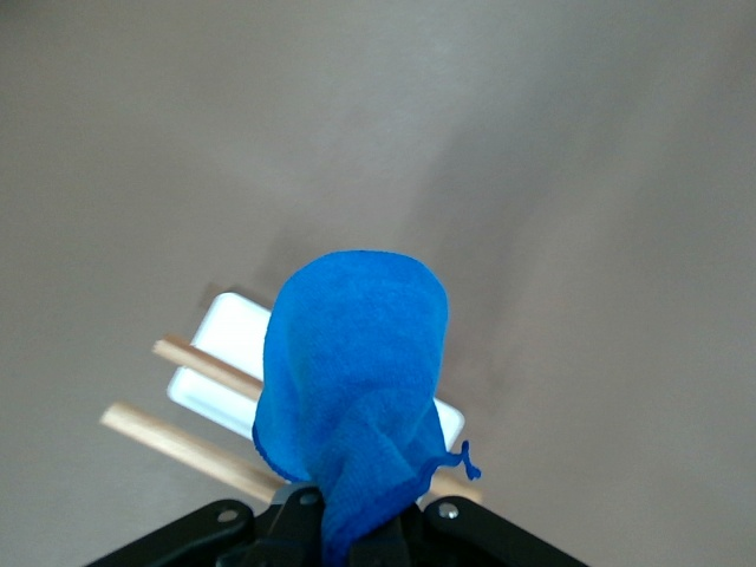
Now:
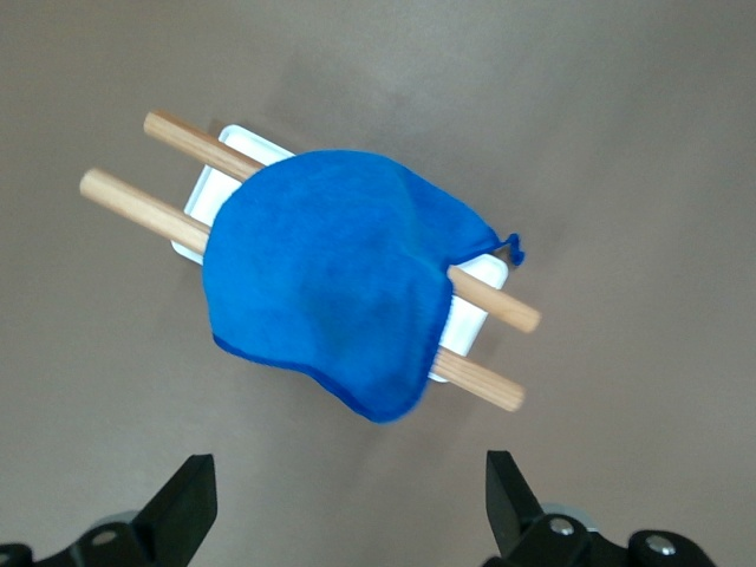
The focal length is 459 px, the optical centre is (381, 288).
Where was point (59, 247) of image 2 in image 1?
[68, 389]
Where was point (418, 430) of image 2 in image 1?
hidden
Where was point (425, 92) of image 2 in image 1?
hidden
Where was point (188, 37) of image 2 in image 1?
[190, 211]
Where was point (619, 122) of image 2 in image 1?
[564, 296]
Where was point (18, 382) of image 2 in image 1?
[23, 507]
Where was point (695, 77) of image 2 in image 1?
[629, 260]
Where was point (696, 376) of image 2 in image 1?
[622, 511]
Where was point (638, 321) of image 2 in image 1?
[574, 464]
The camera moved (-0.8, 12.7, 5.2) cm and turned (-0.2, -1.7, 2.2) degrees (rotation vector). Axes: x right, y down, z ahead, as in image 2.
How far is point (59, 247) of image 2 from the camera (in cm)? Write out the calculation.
Match in image 1: (68, 389)
Lens distortion: small
Without the rotation = (68, 389) rotated by (0.2, 1.7, -2.2) degrees = (92, 397)
Parallax in y = 397 - 247 = 150 px
Pixels from centre = 397 - 288 = 109 px
Depth = (focal length · move down - pixels from centre · move ahead) / parallax = (459 · 12.7 - 109 · 5.2) / 150 = (5829.3 - 566.8) / 150 = 5262.5 / 150 = 35.1 cm
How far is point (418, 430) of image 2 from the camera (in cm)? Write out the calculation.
Match in image 1: hidden, so can't triangulate
Depth by eye ≈ 36.6 cm
